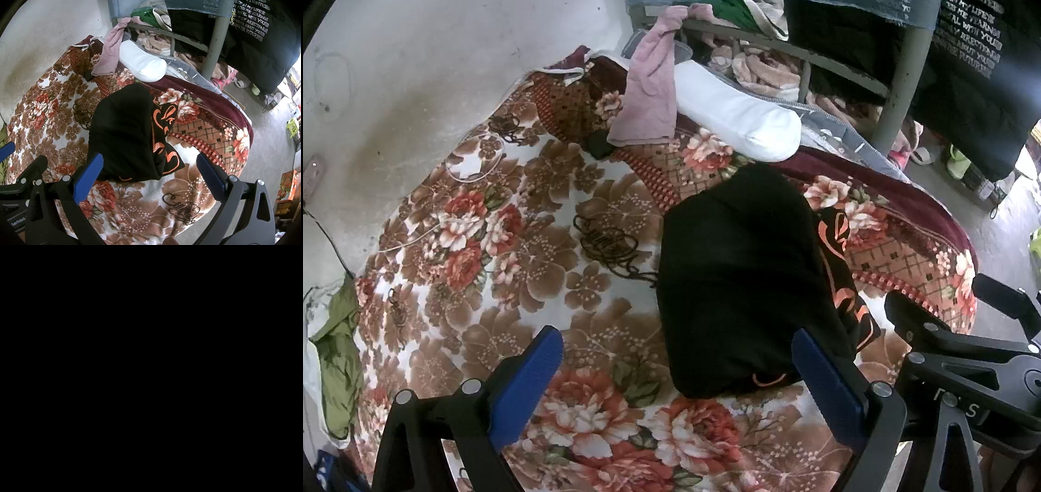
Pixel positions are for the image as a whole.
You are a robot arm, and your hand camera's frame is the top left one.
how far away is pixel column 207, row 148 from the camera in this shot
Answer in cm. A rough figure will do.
Roughly 32 centimetres.
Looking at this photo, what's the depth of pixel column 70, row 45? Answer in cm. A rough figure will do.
Roughly 56 centimetres from the viewpoint.
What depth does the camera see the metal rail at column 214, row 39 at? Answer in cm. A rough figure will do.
I'd estimate 28 centimetres.
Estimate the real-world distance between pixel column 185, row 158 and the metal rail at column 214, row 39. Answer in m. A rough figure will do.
They're about 0.42 metres apart.
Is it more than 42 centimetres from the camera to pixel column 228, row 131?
No
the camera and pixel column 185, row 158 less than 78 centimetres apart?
Yes
